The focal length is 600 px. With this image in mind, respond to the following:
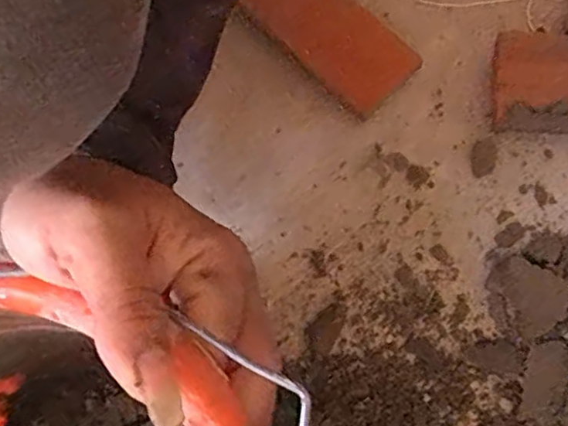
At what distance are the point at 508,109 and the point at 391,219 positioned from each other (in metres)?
0.113

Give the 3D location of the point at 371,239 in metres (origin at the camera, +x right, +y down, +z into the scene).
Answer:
(0.058, 0.017, 0.394)

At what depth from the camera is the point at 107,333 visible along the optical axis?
196mm

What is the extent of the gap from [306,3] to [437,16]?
0.097m

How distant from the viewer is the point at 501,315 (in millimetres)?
370

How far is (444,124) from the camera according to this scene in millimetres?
404

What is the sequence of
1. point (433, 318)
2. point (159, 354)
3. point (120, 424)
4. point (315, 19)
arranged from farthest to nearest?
1. point (315, 19)
2. point (433, 318)
3. point (120, 424)
4. point (159, 354)

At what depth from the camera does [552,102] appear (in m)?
0.387

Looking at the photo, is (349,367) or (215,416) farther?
(349,367)

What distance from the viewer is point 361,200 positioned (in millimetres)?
401

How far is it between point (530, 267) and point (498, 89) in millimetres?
127

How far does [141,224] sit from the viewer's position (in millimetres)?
214

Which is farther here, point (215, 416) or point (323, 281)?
point (323, 281)

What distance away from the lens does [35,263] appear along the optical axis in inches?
8.31

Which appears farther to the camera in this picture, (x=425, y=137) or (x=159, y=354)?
(x=425, y=137)

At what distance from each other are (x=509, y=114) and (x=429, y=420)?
20.7cm

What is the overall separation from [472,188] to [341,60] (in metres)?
0.129

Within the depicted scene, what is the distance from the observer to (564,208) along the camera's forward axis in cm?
38.0

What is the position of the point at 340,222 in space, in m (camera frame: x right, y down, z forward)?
(0.038, 0.006, 0.399)

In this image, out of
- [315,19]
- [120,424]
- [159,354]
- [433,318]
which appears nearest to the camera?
[159,354]

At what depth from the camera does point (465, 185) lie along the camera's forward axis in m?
0.394

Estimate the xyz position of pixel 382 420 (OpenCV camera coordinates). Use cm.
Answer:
(6.1, 12.5, 36.6)
